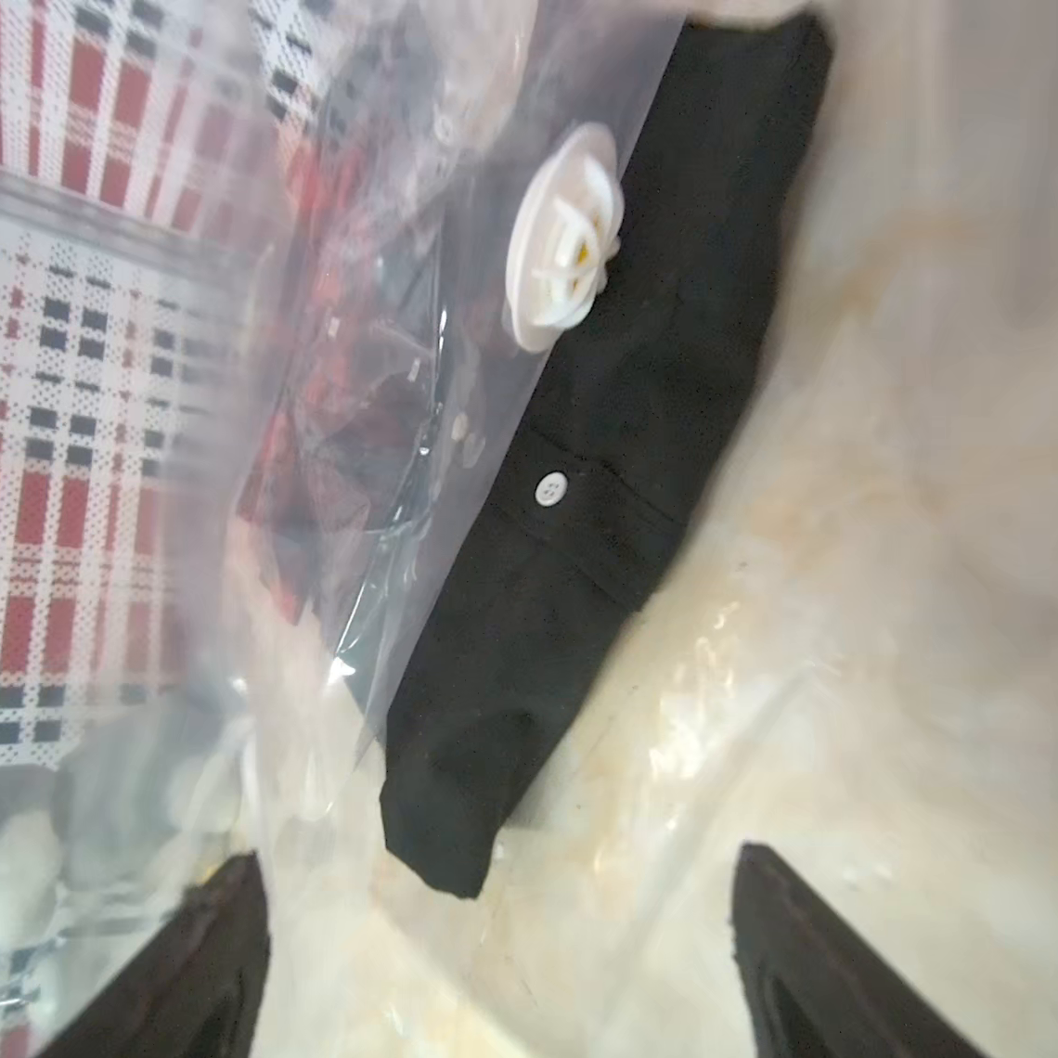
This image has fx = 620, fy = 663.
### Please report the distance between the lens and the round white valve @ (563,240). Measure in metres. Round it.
roughly 0.16m

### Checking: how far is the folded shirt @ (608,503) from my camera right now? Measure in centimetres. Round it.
roughly 18cm

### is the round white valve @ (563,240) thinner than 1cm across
no

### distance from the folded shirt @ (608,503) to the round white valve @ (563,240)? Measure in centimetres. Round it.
roughly 7cm

